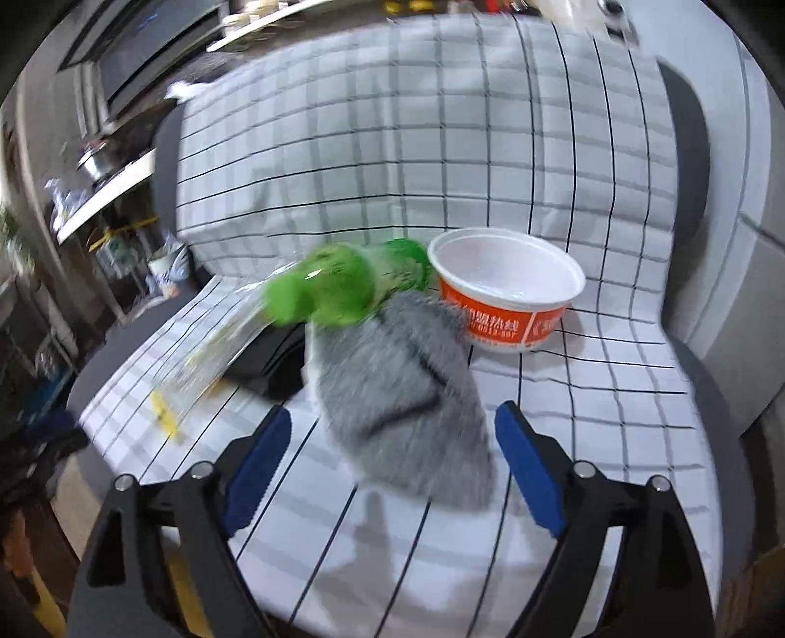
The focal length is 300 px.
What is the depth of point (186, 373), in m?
0.260
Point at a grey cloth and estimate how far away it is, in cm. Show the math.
Pixel: (396, 388)
Edges: (329, 424), (478, 393)
Apparent span = √((478 - 329)² + (424 - 393)²) = 152 px
Real span ≈ 8.5 cm
Depth = focal length · real span / apparent span = 300 · 8.5 / 152 = 16.8 cm
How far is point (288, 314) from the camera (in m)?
0.173
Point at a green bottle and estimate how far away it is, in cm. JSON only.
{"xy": [339, 284], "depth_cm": 18.9}
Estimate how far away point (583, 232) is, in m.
0.263
